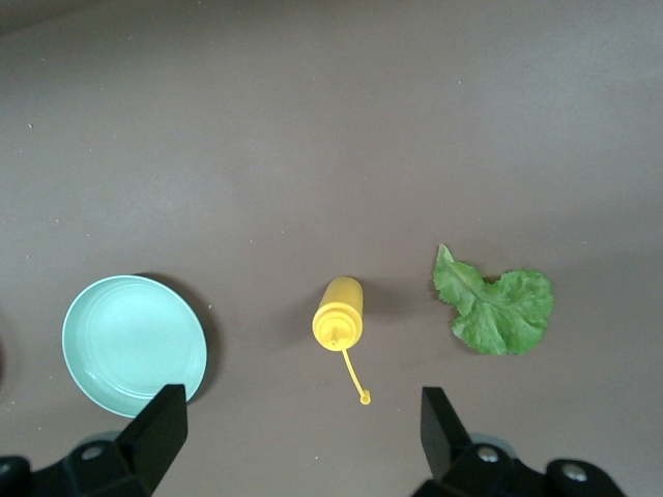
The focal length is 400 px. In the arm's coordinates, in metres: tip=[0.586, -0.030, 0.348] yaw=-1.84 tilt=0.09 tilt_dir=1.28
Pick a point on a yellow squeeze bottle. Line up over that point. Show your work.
Yellow squeeze bottle: at (338, 313)
Where the gripper would land: (348, 265)
Offset right in the picture ≈ -0.003 m
Offset up in the picture ≈ -0.022 m
Picture right, in the arm's axes = (cos(yaw), sin(yaw)) = (cos(-1.84), sin(-1.84)) = (-0.266, -0.964)
Picture up, in the arm's axes = (-sin(yaw), cos(yaw)) = (0.964, -0.266)
Move = offset right · picture right + offset up · picture up = -0.003 · (-0.266, -0.964) + (-0.022) · (0.964, -0.266) = (-0.020, 0.009) m
Target = tip + move = (0.586, -0.030) + (-0.020, 0.009) = (0.566, -0.021) m
Distance to move = √((-0.020)² + 0.009²) = 0.022 m
Lined up already (within 0.02 m)? 0.022 ≥ 0.02, so no
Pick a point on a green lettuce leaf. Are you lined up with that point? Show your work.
Green lettuce leaf: at (497, 311)
Where the gripper would land: (348, 265)
Offset right in the picture ≈ 0.185 m
Offset up in the picture ≈ -0.056 m
Picture right, in the arm's axes = (cos(yaw), sin(yaw)) = (cos(-1.84), sin(-1.84)) = (-0.266, -0.964)
Picture up, in the arm's axes = (-sin(yaw), cos(yaw)) = (0.964, -0.266)
Move = offset right · picture right + offset up · picture up = 0.185 · (-0.266, -0.964) + (-0.056) · (0.964, -0.266) = (-0.103, -0.163) m
Target = tip + move = (0.586, -0.030) + (-0.103, -0.163) = (0.483, -0.193) m
Distance to move = √((-0.103)² + (-0.163)²) = 0.193 m
Lined up (within 0.02 m)? 0.193 ≥ 0.02, so no
